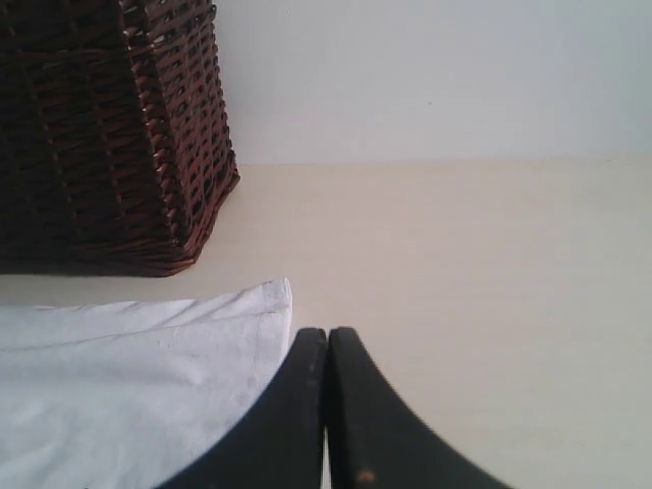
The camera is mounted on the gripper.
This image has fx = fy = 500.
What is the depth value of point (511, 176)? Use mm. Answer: 613 mm
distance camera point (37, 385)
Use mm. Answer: 345 mm
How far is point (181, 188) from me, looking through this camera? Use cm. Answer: 43.8 cm
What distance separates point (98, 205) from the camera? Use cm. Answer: 43.2 cm
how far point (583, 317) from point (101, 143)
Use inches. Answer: 15.8 in
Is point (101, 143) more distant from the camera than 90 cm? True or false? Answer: false
